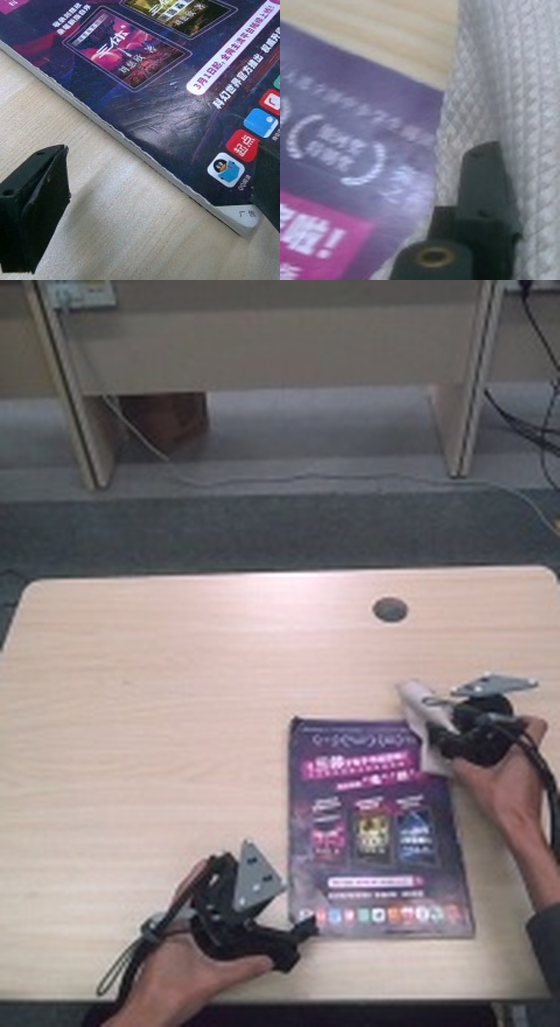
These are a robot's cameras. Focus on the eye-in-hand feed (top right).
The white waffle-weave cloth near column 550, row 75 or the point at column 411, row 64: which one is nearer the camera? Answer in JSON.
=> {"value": "white waffle-weave cloth near column 550, row 75"}
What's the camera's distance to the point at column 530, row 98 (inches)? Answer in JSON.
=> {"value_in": 3.2}
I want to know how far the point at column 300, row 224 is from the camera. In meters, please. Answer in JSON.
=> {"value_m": 0.122}
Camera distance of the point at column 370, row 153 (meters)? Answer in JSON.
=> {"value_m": 0.129}
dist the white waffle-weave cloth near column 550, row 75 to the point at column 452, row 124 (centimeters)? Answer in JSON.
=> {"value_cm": 2.6}
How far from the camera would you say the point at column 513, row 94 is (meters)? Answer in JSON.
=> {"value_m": 0.083}
